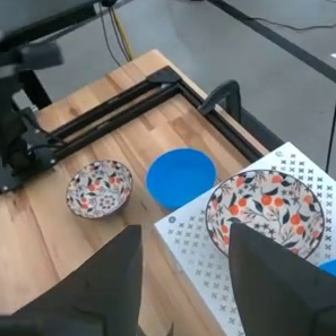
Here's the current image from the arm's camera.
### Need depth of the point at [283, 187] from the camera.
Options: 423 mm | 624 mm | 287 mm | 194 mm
423 mm

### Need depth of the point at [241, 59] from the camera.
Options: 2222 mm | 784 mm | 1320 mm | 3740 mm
2222 mm

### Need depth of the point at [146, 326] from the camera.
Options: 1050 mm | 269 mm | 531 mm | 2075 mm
531 mm

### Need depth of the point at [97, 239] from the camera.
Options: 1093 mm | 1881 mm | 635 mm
635 mm

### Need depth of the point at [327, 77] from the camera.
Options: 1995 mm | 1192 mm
1995 mm

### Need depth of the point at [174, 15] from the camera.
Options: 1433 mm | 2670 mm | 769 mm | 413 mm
2670 mm

